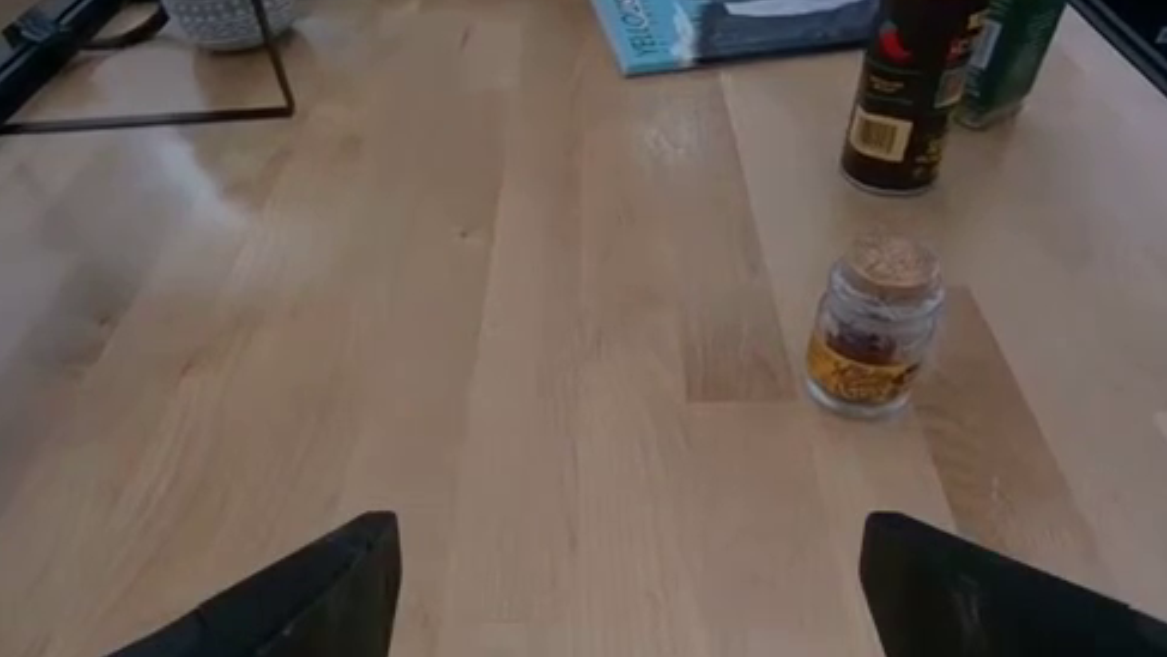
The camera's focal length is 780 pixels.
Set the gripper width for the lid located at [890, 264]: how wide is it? 3.0 cm
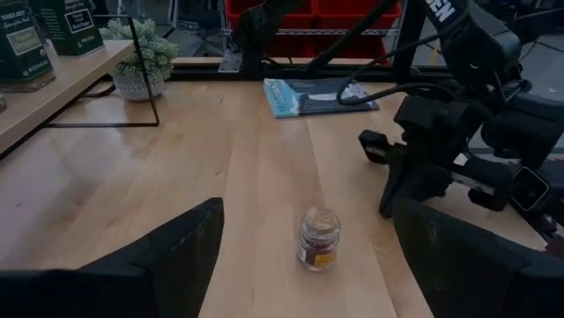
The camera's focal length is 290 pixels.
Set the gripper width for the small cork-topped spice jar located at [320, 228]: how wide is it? 3.5 cm
